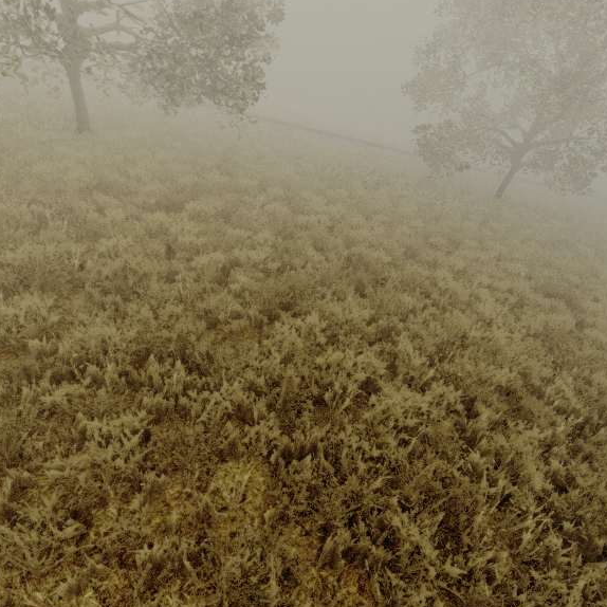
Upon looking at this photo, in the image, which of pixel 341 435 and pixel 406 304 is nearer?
pixel 341 435

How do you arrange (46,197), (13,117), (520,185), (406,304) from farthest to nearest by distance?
(520,185) > (13,117) > (46,197) > (406,304)

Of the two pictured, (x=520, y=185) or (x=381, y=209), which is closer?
(x=381, y=209)

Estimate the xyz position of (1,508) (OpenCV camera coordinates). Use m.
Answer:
(-2.25, 1.52, 2.68)

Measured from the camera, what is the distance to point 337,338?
5.68 m

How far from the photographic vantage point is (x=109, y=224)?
665 centimetres

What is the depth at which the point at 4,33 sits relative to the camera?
7.78 metres

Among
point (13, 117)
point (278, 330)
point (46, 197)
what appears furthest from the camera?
point (13, 117)

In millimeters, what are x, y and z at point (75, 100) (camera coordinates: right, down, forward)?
(-8277, -7396, 12372)

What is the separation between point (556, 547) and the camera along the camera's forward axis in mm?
3238

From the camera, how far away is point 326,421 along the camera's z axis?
428 cm

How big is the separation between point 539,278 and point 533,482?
26.8ft

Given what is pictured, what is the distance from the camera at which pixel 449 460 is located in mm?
4125

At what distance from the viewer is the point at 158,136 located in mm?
14023

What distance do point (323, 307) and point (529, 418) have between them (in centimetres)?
323

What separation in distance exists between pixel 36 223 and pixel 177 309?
397 centimetres

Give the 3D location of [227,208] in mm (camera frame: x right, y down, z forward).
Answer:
(-2055, -2606, 9250)

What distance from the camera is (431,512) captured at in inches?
129

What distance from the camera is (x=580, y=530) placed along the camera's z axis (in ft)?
11.5

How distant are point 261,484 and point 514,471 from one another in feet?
9.40

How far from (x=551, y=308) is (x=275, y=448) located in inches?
295

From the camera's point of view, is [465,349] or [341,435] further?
[465,349]
